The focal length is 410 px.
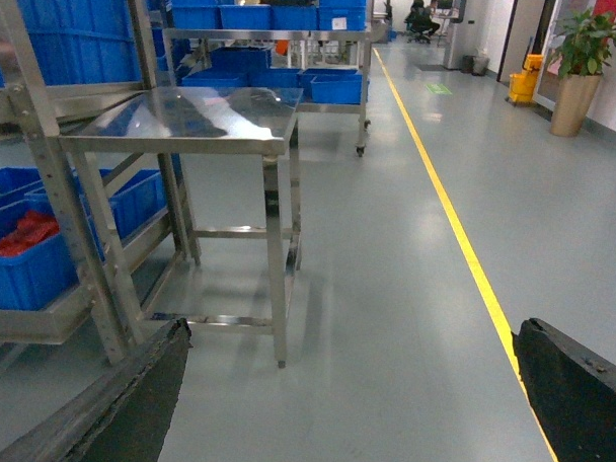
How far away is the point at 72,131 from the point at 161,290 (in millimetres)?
774

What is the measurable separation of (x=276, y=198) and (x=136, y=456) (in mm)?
952

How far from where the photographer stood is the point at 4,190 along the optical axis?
6.066 ft

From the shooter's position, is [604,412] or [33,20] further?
[33,20]

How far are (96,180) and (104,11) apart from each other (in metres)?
0.629

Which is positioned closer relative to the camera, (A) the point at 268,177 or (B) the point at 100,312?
(A) the point at 268,177

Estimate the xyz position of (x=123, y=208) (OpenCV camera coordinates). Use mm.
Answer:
(-679, -83, 1507)

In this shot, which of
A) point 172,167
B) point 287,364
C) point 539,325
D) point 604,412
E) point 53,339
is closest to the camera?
point 604,412

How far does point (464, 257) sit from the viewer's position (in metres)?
1.918

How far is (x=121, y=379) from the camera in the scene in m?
0.076

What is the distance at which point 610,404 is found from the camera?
2.84 inches

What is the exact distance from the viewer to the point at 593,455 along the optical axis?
0.076 m

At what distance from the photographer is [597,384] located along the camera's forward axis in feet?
0.248

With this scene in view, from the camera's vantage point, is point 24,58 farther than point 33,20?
No

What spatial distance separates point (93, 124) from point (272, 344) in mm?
887

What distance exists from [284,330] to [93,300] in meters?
0.564

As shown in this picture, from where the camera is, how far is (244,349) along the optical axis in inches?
55.90

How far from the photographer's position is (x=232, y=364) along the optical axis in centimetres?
135.9

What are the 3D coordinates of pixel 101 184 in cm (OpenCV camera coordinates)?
(-53.7, -12.0, 106.9)

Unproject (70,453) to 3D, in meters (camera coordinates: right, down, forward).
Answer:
(-0.036, 0.033, 0.061)

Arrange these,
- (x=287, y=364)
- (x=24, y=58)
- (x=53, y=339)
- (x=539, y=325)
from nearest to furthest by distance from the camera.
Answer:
(x=539, y=325) → (x=24, y=58) → (x=53, y=339) → (x=287, y=364)

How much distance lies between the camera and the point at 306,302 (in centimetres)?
164.0
